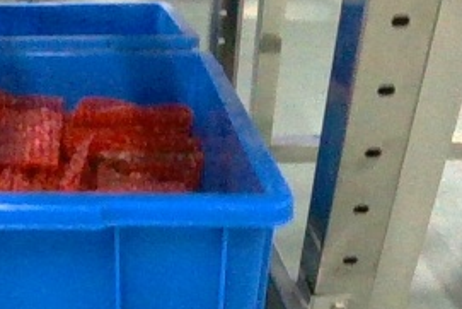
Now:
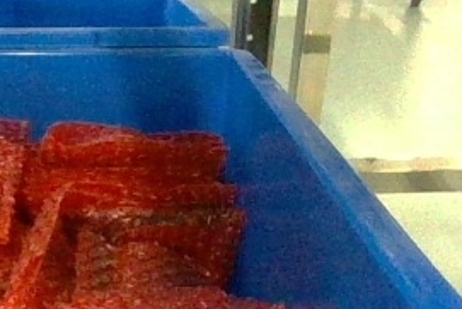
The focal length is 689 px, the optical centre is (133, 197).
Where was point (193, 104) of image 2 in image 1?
[173, 88]
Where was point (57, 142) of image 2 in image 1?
[84, 110]
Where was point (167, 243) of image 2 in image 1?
[155, 173]
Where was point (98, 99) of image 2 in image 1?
[108, 85]
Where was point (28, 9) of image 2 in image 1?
[50, 18]
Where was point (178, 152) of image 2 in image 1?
[161, 117]
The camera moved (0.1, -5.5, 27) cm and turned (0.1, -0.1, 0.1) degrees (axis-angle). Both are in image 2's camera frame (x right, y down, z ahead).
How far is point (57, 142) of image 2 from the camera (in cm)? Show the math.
In image 1: (84, 110)
Lens distortion: small
With the camera's turn undone = (84, 110) rotated by (-0.1, 0.1, -0.1) degrees = (85, 111)
Parallax in y = 111 - 142 = -31 px
Pixels from centre = 111 - 197 = -86 px
Depth = (focal length * move down - pixels from centre * move ahead) / parallax = (689 * (-5.5) - (-86) * 27) / (-31) = (-3789.5 - (-2322)) / (-31) = -1467.5 / (-31) = 47.3 cm
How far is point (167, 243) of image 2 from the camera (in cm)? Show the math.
In image 1: (155, 173)
Lens distortion: small
With the camera's turn undone = (155, 173) rotated by (-0.1, 0.1, -0.1) degrees = (156, 174)
Parallax in y = 174 - 243 = -69 px
Pixels from centre = 174 - 197 = -23 px
Depth = (focal length * move down - pixels from centre * move ahead) / parallax = (689 * (-5.5) - (-23) * 27) / (-69) = (-3789.5 - (-621)) / (-69) = -3168.5 / (-69) = 45.9 cm
